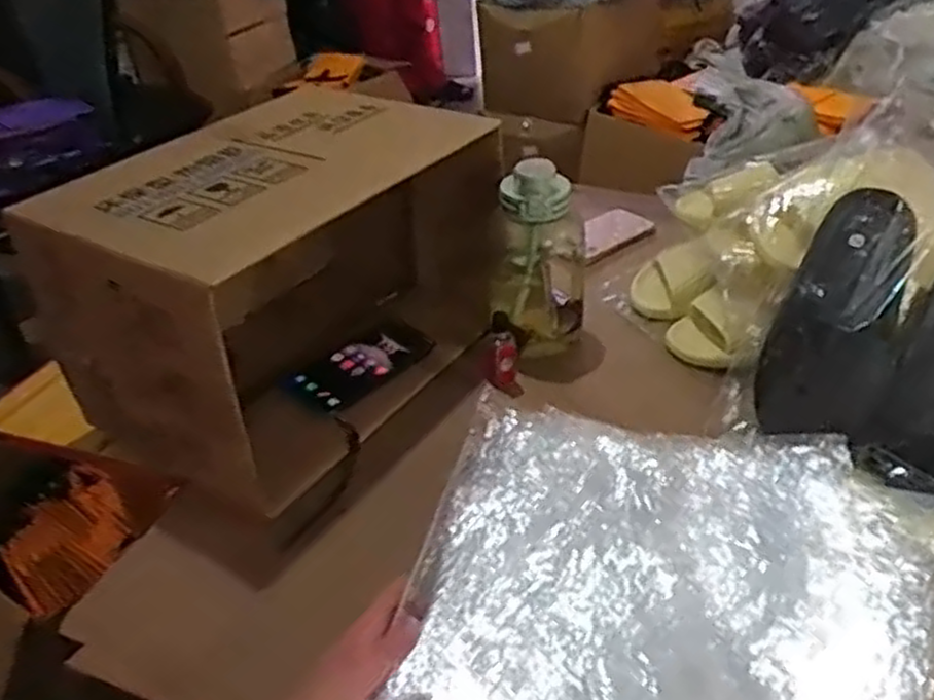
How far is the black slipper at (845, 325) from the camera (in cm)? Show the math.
Edge pixels: (870, 188), (808, 434)
Actual span across the view ≈ 24.1 cm
Span in pixels = sqrt((870 - 808)^2 + (434 - 188)^2) = 254 px
Focal length ≈ 800 px
Depth = focal length * actual span / span in pixels = 800 * 24.1 / 254 = 75.9 cm
